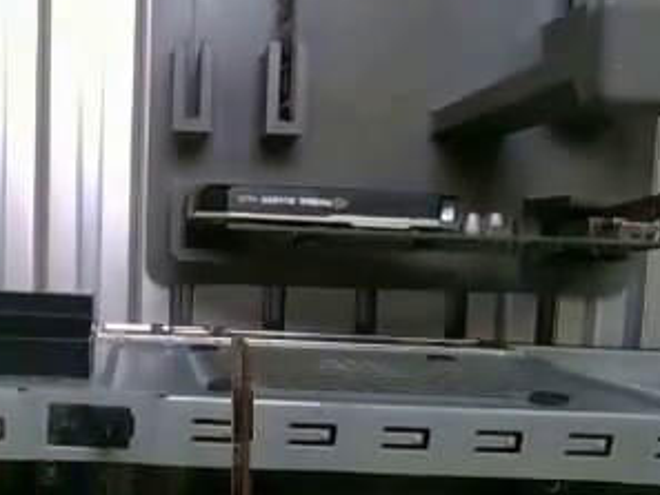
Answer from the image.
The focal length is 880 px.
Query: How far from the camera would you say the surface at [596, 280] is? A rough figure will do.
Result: 400 millimetres
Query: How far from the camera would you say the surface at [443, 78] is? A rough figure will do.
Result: 377 millimetres
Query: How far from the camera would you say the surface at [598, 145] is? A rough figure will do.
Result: 394 millimetres
